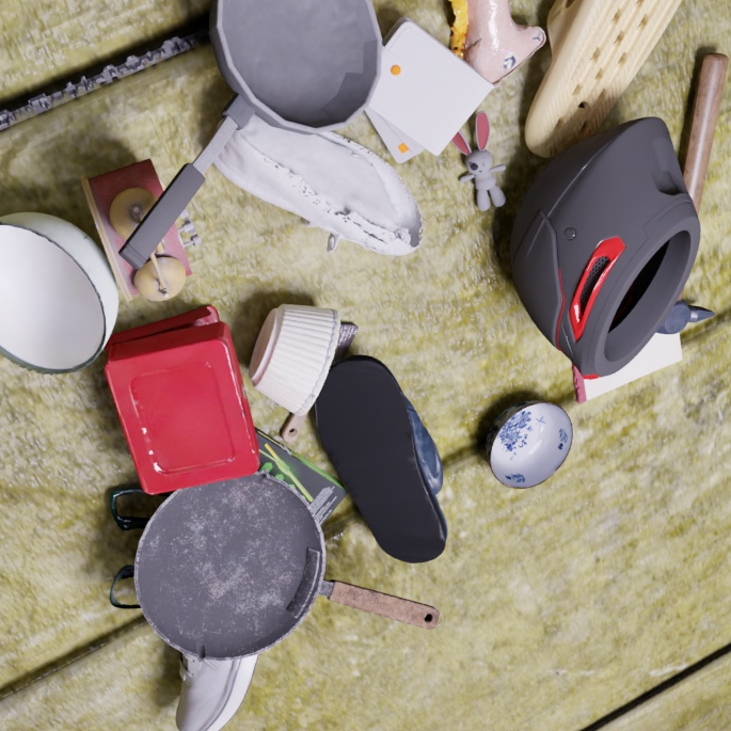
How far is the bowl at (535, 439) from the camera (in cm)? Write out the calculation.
Endpoints: (530, 401), (530, 487)
Physical span ≈ 10.3 cm
Span in the image = 487 - 401 = 86 px
Focal length ≈ 980 px
Distance from the camera = focal length × physical span / span in the image = 980 × 10.3 / 86 = 117.4 cm
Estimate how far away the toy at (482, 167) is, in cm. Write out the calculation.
Endpoints: (474, 119), (504, 203)
Physical span ≈ 9.3 cm
Span in the image = √((504 - 474)² + (203 - 119)²) = 89 px
Distance from the camera = focal length × physical span / span in the image = 980 × 9.3 / 89 = 102.4 cm
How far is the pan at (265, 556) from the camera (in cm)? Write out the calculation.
Endpoints: (171, 647), (430, 606)
Physical span ≈ 28.1 cm
Span in the image = √((430 - 171)² + (647 - 606)²) = 262 px
Distance from the camera = focal length × physical span / span in the image = 980 × 28.1 / 262 = 105.1 cm
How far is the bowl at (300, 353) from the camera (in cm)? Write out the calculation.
Endpoints: (328, 308), (290, 412)
Physical span ≈ 11.3 cm
Span in the image = √((328 - 290)² + (412 - 308)²) = 111 px
Distance from the camera = focal length × physical span / span in the image = 980 × 11.3 / 111 = 99.8 cm
